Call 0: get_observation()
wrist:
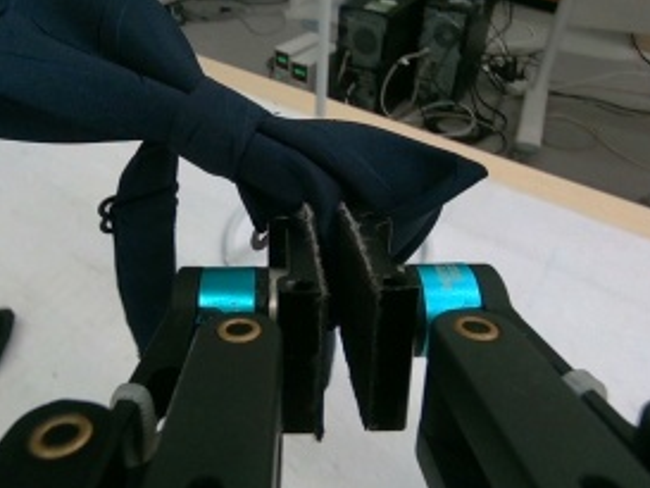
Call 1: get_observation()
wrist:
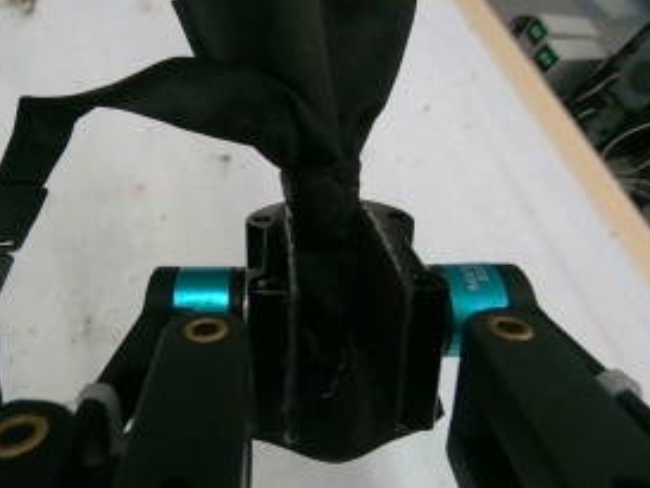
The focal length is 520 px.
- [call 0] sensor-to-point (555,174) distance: 1.53 meters
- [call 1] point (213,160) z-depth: 0.27 meters
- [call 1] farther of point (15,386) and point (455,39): point (455,39)
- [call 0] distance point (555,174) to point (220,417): 1.63 meters
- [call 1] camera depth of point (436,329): 0.08 meters
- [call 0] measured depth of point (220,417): 0.06 meters
